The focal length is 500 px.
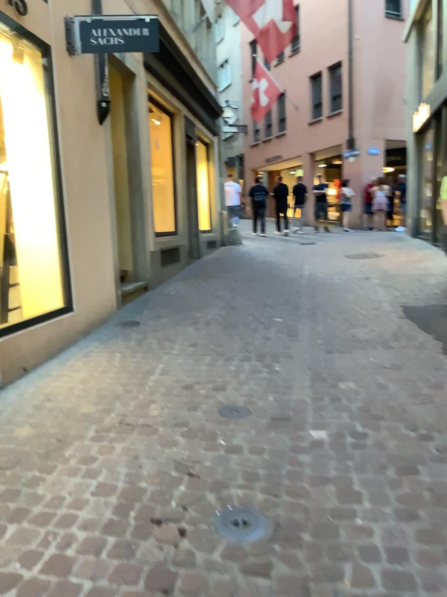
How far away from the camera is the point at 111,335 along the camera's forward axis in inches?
179

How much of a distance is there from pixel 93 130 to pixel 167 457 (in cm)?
346

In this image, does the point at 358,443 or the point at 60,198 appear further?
the point at 60,198

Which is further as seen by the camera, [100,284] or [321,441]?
[100,284]

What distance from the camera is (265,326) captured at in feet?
15.4

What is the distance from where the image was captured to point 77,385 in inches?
132

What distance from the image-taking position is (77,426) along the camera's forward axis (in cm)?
270

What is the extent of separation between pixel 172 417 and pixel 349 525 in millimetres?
1234

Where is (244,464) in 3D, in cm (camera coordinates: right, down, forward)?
(10, 80, 230)

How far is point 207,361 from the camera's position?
3771 millimetres

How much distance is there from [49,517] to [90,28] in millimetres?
4041

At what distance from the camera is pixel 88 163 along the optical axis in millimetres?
4645

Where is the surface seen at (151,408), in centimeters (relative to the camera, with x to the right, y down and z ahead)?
(-42, 69, 293)

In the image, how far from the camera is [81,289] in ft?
14.8

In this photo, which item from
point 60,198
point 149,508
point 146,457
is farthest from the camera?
point 60,198

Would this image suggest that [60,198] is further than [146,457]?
Yes

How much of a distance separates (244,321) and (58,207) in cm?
202

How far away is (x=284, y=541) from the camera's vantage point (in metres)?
1.78

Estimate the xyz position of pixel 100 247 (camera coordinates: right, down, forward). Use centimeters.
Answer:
(-119, -44, 483)

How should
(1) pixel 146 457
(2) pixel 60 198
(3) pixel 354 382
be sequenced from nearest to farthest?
(1) pixel 146 457
(3) pixel 354 382
(2) pixel 60 198

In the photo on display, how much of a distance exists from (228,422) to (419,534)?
1.19m

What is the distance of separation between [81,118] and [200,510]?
3.74 metres

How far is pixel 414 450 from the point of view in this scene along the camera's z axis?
234 cm
